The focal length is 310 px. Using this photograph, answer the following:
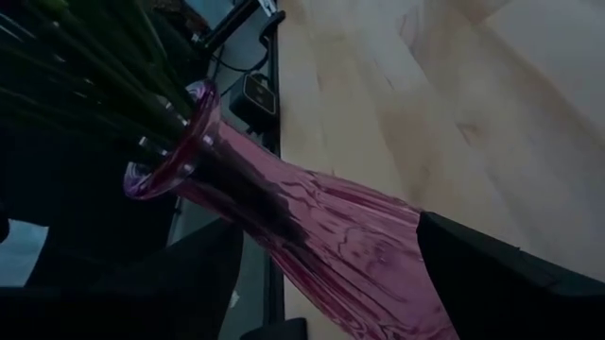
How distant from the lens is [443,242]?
0.291 ft

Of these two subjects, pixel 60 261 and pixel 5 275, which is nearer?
pixel 5 275

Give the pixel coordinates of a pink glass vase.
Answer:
(283,227)

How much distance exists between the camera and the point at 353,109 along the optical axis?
0.902ft

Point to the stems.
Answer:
[95,65]

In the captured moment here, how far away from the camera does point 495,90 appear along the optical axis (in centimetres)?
19.1

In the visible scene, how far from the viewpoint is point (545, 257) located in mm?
134

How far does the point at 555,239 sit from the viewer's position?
0.442 feet

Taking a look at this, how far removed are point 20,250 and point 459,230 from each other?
6.485 ft

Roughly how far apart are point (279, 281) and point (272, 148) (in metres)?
0.15

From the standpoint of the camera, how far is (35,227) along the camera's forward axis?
1517mm

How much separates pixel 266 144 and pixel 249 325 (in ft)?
0.60

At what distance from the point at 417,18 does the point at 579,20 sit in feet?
0.42

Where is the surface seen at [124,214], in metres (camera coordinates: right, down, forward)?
(-1.122, 0.270, 1.892)

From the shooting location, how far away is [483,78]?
0.659 ft

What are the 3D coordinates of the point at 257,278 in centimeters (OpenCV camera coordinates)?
(-3.8, 8.5, 24.3)

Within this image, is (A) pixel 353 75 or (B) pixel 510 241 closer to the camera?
(B) pixel 510 241

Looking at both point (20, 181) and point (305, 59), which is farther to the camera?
point (20, 181)

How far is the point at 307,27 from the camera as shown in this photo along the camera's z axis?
0.43m
